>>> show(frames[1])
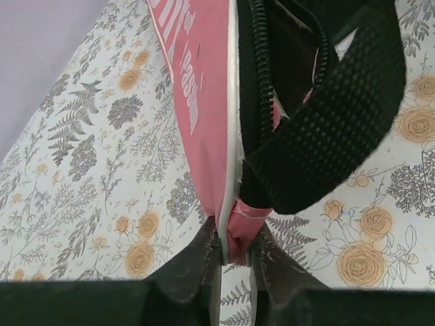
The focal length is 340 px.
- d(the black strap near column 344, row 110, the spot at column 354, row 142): 0.8 centimetres.
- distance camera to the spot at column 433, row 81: 32.5 centimetres.
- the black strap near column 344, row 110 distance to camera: 7.4 centimetres.
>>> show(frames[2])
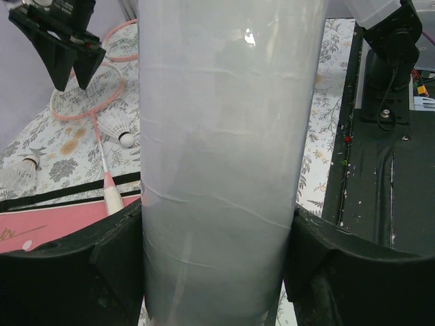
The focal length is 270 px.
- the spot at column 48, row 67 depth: 43.1 centimetres.
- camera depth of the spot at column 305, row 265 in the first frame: 30.3 centimetres.
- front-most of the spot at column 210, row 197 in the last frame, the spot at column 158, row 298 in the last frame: The spot at column 210, row 197 in the last frame.
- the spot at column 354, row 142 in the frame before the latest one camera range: 7.6 centimetres.
